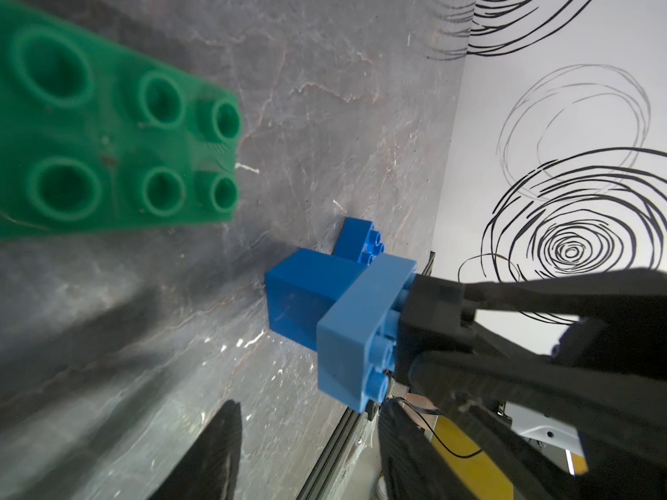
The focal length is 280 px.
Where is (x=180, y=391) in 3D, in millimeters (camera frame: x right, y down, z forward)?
(-56, 48, 97)

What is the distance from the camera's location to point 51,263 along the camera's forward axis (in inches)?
2.25

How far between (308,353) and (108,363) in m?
0.128

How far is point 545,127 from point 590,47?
111mm

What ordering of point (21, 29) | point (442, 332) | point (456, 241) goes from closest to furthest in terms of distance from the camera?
point (21, 29), point (442, 332), point (456, 241)

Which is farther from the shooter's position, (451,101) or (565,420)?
(451,101)

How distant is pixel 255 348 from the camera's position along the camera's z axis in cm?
13.2

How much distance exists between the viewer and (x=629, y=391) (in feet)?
0.255

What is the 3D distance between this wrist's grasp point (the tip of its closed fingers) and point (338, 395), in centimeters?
1.4

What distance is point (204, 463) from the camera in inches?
2.48

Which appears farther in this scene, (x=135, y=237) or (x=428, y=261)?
(x=428, y=261)

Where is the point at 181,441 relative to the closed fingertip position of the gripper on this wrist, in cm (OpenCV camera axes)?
(-5.0, 1.7, 0.7)

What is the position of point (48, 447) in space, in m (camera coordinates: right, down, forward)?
(-0.071, 0.046, 0.063)

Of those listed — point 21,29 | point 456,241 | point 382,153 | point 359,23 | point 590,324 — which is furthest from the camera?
point 456,241

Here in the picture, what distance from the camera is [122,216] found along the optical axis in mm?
52

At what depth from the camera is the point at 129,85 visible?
48 mm

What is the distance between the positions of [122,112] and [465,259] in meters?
0.695

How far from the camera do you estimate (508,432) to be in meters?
0.099

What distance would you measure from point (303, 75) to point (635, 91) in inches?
23.72

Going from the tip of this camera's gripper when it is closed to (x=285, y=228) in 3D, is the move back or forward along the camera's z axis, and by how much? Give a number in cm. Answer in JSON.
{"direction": "forward", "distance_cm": 4.1}

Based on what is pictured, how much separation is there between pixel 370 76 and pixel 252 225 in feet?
0.437

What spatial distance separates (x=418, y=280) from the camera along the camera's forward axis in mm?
120

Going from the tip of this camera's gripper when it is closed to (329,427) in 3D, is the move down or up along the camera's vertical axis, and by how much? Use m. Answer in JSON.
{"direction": "down", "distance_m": 0.106}

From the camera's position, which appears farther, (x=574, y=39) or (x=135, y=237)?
(x=574, y=39)

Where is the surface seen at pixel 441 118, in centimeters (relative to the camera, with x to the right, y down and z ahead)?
(15.3, -17.7, 42.1)

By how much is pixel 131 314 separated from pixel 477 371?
105 mm

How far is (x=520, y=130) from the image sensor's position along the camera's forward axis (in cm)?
54.1
